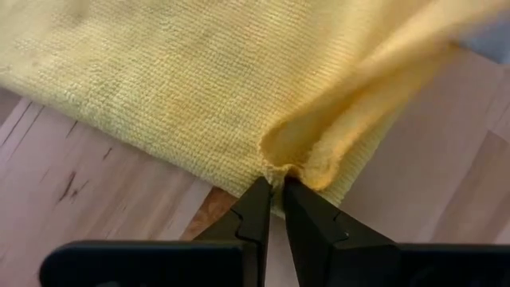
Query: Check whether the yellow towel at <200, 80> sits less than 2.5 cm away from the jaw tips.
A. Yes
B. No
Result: B.
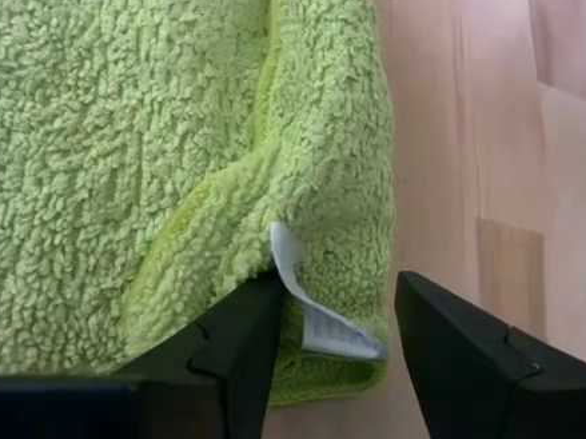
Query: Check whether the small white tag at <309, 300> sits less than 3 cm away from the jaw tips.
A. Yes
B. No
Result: A.
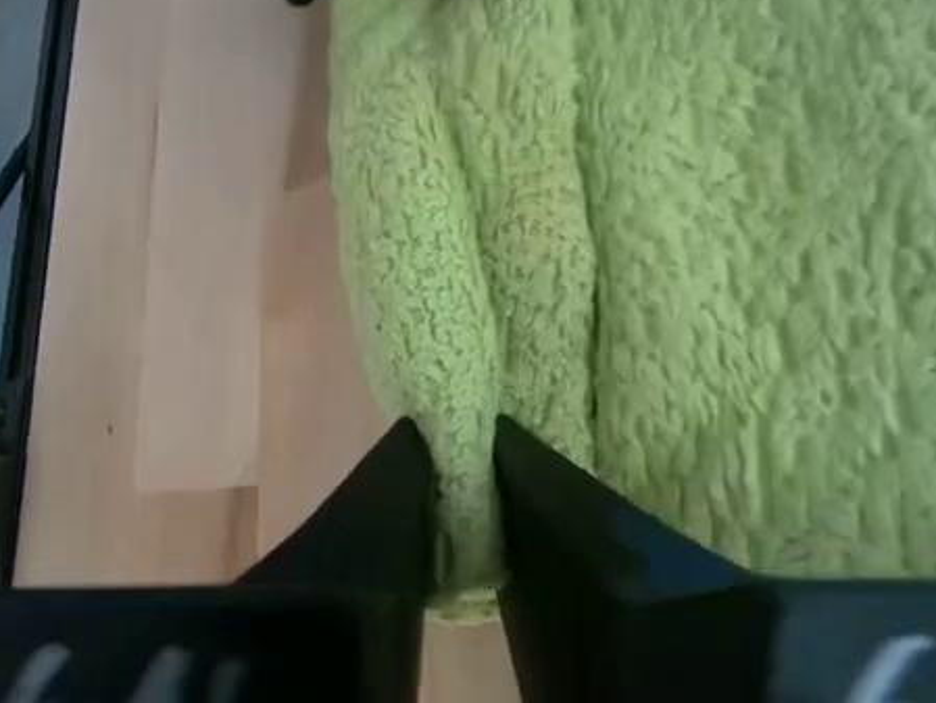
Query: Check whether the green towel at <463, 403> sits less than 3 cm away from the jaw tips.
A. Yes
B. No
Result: A.
